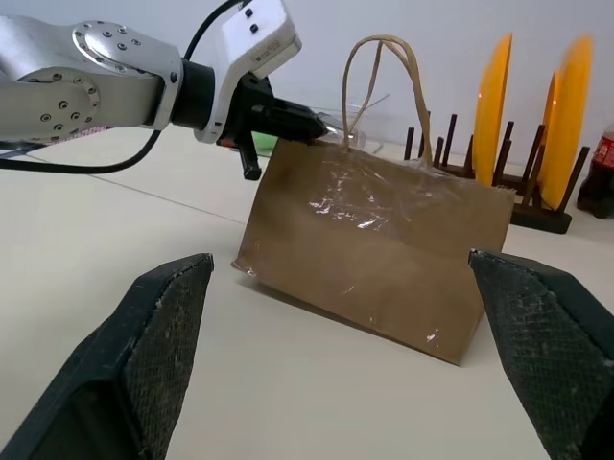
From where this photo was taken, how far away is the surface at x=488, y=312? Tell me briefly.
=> Depth: 95 mm.
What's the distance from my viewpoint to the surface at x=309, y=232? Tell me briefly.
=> Roughly 307 mm from the viewpoint.
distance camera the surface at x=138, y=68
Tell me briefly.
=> Close to 240 mm.
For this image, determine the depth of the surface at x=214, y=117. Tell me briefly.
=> About 271 mm from the camera.
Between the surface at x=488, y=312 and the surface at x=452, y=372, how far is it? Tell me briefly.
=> 196 mm or so.
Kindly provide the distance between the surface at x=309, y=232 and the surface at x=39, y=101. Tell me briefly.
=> Looks like 195 mm.
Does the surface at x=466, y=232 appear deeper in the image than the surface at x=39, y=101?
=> Yes.
